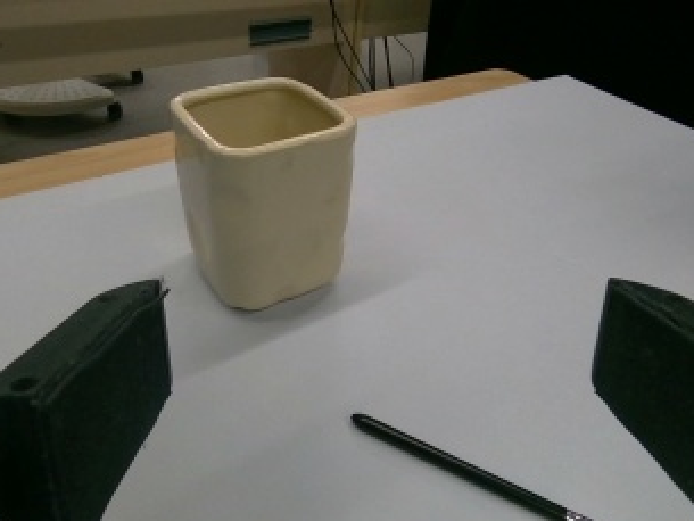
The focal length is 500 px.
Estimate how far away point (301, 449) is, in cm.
23.4
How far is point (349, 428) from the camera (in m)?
0.244
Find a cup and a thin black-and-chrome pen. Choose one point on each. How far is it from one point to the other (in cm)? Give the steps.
Cup: at (253, 180), depth ≈ 23.2 cm
Thin black-and-chrome pen: at (551, 508), depth ≈ 21.6 cm
Difference in the image plane ≈ 19.8 cm
Depth difference = 23.2 - 21.6 = 1.6 cm
Straight-line distance = sqrt(difference in the image plane^2 + depth difference^2) = sqrt(19.8^2 + 1.6^2) = 19.9 cm
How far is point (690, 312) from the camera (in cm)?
7.7
